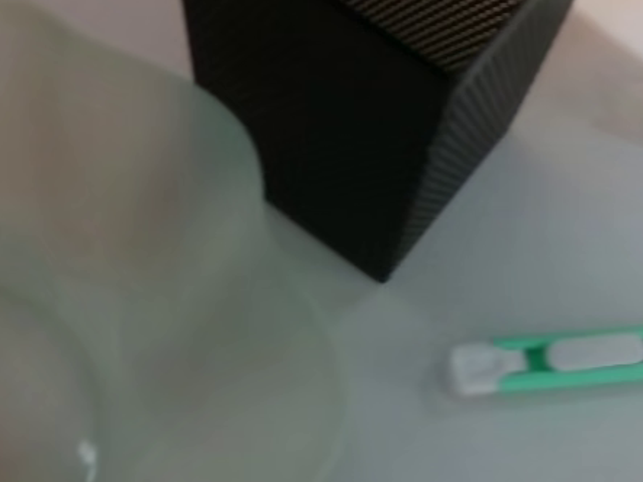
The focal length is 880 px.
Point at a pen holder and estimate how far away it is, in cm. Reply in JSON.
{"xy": [382, 71], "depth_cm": 18.5}
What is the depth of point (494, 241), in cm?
27.7
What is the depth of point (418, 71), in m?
0.178
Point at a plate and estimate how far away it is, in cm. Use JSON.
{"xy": [135, 233], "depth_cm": 25.1}
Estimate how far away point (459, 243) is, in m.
0.276
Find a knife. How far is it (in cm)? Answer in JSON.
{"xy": [613, 353], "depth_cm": 25.2}
